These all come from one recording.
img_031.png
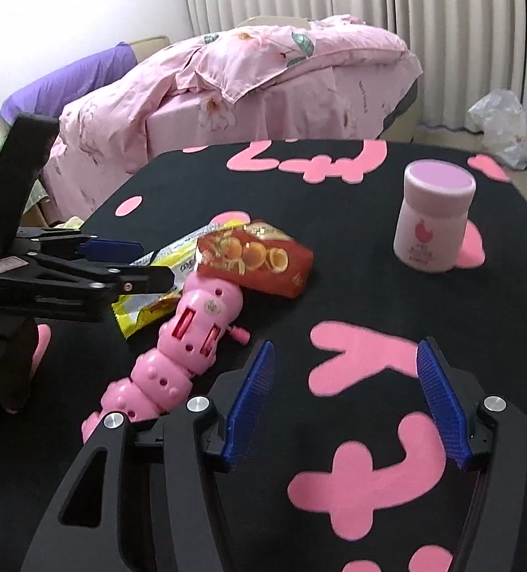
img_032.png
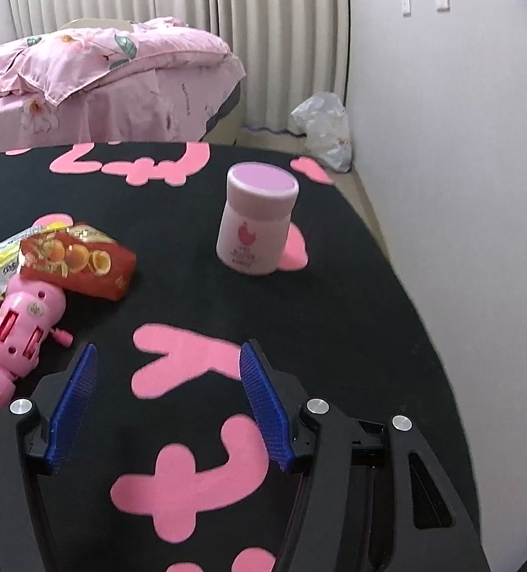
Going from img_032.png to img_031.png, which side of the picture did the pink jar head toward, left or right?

Right

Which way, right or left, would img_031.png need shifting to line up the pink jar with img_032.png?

Left

